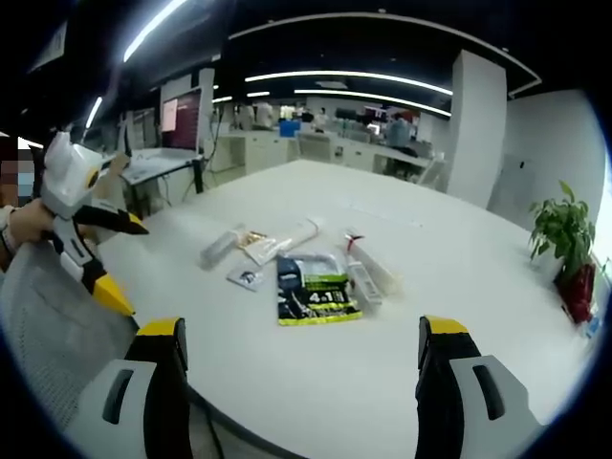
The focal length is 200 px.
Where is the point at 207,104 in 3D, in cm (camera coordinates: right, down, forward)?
(-198.3, -265.3, 334.6)

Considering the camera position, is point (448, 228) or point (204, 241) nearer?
point (204, 241)

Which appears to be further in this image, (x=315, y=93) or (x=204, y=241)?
(x=315, y=93)

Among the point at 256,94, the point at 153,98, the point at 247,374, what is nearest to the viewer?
the point at 247,374

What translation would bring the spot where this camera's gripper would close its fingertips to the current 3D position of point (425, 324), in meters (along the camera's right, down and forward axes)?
(0.057, -0.003, -0.039)

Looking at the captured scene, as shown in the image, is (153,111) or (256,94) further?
(256,94)

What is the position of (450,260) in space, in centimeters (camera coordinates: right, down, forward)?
(35.9, 7.2, 39.3)

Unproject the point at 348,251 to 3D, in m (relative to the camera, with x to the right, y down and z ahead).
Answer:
(0.090, 0.039, 0.387)

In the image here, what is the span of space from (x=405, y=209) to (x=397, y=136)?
371.3cm

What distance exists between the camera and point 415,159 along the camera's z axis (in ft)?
7.551

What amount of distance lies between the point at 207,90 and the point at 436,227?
4.839 metres

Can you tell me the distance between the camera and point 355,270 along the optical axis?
318mm

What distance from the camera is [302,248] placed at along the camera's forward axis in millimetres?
410

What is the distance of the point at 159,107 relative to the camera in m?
3.011

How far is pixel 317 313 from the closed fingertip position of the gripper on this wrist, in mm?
156

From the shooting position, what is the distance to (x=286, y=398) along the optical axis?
16.3 cm

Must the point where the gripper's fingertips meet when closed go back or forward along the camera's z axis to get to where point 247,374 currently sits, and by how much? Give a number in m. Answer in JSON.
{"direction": "forward", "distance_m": 0.057}

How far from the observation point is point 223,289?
0.978 feet

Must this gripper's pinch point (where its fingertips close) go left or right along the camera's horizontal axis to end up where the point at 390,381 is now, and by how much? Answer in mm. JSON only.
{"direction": "right", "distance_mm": 95}

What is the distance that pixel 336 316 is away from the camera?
0.872ft

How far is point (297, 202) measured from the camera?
621mm

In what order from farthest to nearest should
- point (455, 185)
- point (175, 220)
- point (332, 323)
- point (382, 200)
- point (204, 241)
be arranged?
point (455, 185), point (382, 200), point (175, 220), point (204, 241), point (332, 323)

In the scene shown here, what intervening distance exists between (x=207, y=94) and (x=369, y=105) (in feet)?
12.436

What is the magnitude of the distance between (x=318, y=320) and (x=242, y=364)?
0.119 metres

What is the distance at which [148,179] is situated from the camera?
1.479ft

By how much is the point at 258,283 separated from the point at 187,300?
120mm

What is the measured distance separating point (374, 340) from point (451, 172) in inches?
109.43
